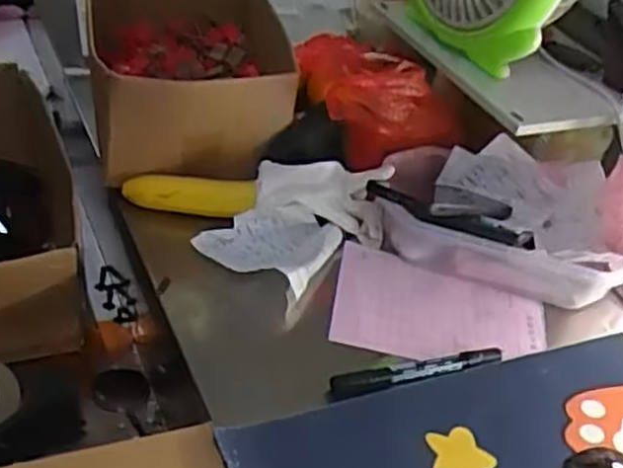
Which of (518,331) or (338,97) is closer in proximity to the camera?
(518,331)

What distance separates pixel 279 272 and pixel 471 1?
16.04 inches

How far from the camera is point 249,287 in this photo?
738mm

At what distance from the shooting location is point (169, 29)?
1.053 meters

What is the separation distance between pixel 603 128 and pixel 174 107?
17.87 inches

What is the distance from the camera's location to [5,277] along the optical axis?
2.252 ft

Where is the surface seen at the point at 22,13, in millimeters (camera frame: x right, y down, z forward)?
(-494, -375, 1286)

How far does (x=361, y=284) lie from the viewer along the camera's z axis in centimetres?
75.6

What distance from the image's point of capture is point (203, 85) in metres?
0.754

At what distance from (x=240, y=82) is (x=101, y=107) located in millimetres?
160

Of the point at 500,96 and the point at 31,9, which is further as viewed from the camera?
the point at 31,9

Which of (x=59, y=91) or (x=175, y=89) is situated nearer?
(x=175, y=89)

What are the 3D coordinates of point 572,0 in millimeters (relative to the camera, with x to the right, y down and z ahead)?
(262, -234, 805)

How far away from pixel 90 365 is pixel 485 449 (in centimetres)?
43.6

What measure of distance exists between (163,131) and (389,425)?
388 mm

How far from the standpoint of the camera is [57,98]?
1157 millimetres

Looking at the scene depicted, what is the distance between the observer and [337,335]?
69.9 cm

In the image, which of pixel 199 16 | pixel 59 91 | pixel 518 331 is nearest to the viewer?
pixel 518 331

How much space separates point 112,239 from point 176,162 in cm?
25.8

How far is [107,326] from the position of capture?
86.5cm

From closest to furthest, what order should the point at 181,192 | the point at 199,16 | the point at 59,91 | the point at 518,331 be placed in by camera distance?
the point at 518,331, the point at 181,192, the point at 199,16, the point at 59,91

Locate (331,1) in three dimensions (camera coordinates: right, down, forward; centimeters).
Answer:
(3.0, -37.4, 126.0)

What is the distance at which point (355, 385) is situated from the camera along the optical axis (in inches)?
25.34
